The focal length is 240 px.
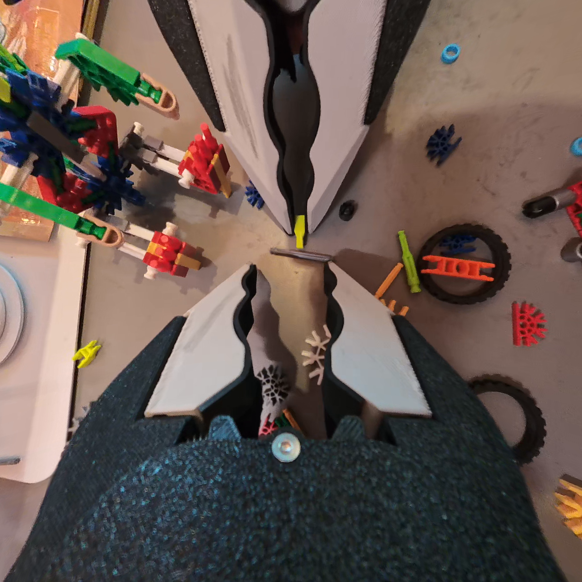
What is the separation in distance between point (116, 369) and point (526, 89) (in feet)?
1.021

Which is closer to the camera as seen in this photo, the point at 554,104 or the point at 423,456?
the point at 423,456

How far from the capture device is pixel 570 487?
12.4 cm

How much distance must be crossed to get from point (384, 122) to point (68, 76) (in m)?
0.160

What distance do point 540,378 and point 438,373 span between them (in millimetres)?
114

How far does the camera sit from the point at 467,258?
14.2cm

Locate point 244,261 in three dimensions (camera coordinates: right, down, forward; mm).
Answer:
(-31, -20, 162)

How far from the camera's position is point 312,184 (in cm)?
12.4

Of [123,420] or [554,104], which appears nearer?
[123,420]

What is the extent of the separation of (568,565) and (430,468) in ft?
0.582

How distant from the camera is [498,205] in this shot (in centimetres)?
14.1

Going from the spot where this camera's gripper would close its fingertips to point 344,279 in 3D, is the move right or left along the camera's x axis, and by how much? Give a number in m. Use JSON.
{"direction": "right", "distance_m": 0.025}

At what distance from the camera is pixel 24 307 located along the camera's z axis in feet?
0.593

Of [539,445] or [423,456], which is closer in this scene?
[423,456]

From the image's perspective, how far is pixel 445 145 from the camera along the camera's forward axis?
142 mm

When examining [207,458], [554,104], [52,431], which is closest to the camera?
[207,458]

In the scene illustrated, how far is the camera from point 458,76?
0.482 feet

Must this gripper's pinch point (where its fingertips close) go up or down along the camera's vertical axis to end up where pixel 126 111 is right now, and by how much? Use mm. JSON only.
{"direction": "up", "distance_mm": 116}

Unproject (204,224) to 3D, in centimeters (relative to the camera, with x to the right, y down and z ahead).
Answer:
(-5.9, -4.6, 16.7)

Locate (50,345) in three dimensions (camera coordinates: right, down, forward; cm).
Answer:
(-17.3, 3.9, 17.6)

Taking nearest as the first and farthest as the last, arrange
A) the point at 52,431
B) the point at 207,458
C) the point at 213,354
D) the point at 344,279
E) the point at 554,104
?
1. the point at 207,458
2. the point at 213,354
3. the point at 344,279
4. the point at 554,104
5. the point at 52,431

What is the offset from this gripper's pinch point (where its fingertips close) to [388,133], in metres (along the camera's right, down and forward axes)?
(0.061, -0.082, 0.000)

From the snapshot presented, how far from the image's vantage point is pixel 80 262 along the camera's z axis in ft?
0.576

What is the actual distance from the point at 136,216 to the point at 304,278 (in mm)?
129

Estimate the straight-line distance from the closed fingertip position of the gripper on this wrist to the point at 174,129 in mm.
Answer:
131

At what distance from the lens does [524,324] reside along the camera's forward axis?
134 mm

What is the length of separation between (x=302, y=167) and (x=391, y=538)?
0.169m
